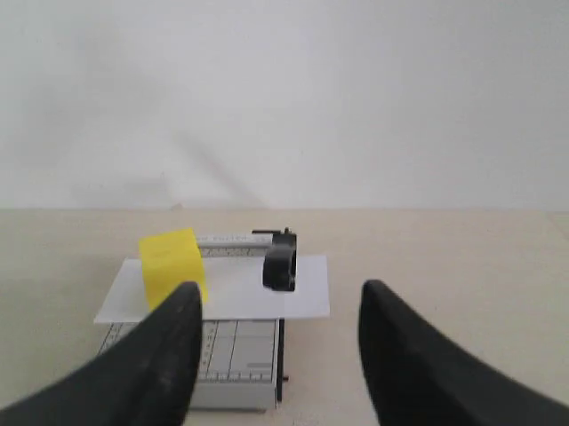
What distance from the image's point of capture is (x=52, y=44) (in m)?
0.615

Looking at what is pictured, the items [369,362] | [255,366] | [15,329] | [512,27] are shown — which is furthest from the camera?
[512,27]

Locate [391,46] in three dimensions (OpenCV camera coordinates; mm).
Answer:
(144, -197, 585)

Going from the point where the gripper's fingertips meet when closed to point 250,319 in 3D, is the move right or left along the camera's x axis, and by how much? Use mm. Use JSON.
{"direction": "left", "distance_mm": 34}

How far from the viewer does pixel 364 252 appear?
62.2cm

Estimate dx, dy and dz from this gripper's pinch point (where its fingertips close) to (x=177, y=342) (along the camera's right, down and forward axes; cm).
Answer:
(-2.2, -0.1, -2.7)

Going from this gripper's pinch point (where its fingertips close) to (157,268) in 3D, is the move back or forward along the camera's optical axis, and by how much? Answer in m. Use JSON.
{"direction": "forward", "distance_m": 0.328}

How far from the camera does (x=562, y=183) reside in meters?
0.673

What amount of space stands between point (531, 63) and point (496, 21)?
77 millimetres

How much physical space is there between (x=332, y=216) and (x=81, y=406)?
657 mm

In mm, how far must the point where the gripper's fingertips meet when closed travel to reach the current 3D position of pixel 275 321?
354

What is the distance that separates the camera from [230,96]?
2.086ft

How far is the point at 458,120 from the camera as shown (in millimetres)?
632

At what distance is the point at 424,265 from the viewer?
591 mm

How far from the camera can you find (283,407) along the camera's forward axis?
41.6 cm

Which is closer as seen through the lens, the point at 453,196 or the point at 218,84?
the point at 218,84

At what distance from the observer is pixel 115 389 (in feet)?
0.225

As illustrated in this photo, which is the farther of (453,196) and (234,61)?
(453,196)

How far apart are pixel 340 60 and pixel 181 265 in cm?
34.7

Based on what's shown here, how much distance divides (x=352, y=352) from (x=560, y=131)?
1.454ft

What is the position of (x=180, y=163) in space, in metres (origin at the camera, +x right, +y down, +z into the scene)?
(-0.164, -0.049, 0.700)

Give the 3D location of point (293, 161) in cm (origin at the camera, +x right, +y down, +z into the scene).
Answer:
(1.6, -5.1, 68.5)

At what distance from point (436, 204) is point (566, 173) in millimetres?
191

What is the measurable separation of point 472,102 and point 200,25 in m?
0.388

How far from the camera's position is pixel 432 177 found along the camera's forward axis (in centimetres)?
68.2

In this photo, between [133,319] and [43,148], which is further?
[43,148]

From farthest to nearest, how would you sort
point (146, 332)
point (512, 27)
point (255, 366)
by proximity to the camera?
1. point (512, 27)
2. point (255, 366)
3. point (146, 332)
